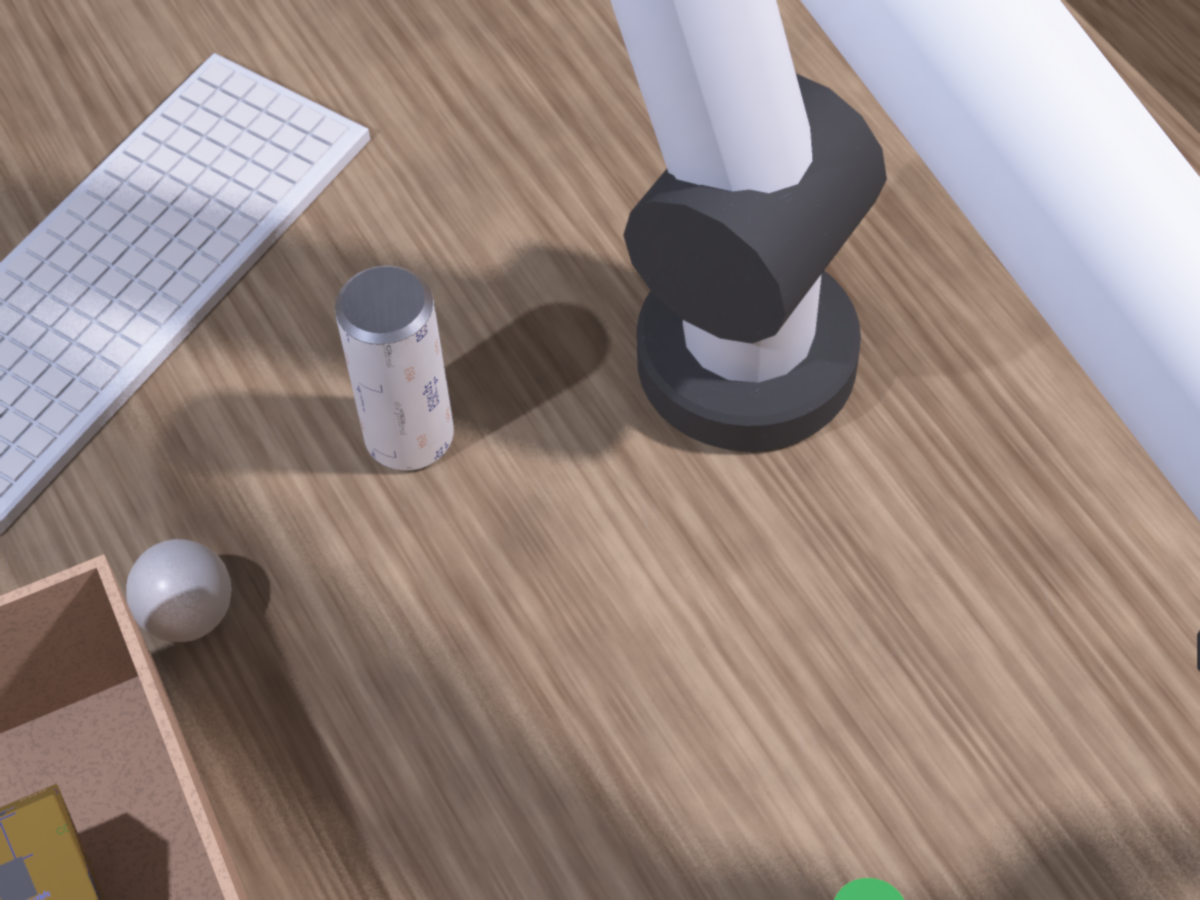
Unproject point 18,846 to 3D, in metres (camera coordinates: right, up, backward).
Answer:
(-0.281, -0.192, -0.965)

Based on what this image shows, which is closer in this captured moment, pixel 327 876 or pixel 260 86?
pixel 327 876

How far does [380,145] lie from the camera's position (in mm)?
1313

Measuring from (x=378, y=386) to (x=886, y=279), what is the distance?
1.115 feet

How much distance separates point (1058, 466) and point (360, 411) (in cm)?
40.6

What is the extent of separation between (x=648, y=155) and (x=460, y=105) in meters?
0.133

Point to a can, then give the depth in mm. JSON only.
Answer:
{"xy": [395, 366], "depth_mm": 1082}

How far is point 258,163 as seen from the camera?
128.7 cm

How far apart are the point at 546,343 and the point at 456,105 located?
207 mm

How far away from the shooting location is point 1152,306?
2.375 ft

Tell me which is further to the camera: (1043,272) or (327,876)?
(327,876)

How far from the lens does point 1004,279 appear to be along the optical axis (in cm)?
123.9

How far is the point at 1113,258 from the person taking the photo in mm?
727

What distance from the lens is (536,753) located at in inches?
42.25

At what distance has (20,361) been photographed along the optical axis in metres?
1.207

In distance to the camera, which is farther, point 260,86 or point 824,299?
point 260,86

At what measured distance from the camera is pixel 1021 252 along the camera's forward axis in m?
0.750

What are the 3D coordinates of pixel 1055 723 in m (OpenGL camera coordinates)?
(0.245, -0.147, -1.075)
